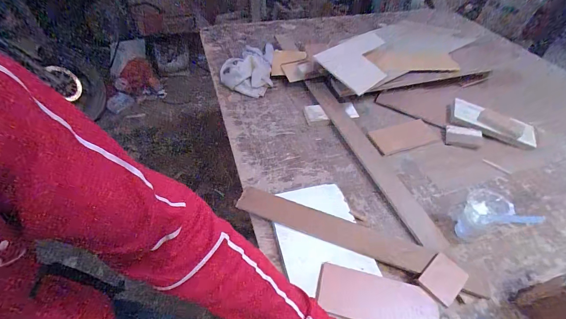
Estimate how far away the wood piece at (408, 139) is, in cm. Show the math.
Edges: (373, 144), (433, 128)
True size ≈ 16.0 cm
Size in the image = √((433 - 373)² + (144 - 128)²) = 62 px
Focal length ≈ 270 px
Depth = focal length · true size / size in the image = 270 · 16.0 / 62 = 69.7 cm
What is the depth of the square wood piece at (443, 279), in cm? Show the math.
Edges: (427, 265), (460, 291)
True size ≈ 6.9 cm
Size in the image = √((460 - 427)² + (291 - 265)²) = 42 px
Depth = focal length · true size / size in the image = 270 · 6.9 / 42 = 44.4 cm
